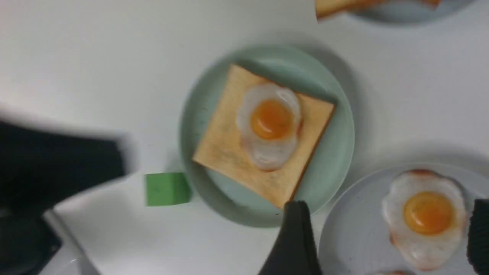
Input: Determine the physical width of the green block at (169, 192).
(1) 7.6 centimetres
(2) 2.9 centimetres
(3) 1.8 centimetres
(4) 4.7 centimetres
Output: 4
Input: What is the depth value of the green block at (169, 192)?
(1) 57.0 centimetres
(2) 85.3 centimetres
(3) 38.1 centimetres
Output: 3
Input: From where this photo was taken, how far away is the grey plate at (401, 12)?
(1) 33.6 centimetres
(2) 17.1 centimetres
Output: 1
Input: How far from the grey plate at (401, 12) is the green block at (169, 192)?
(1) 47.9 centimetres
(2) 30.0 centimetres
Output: 2
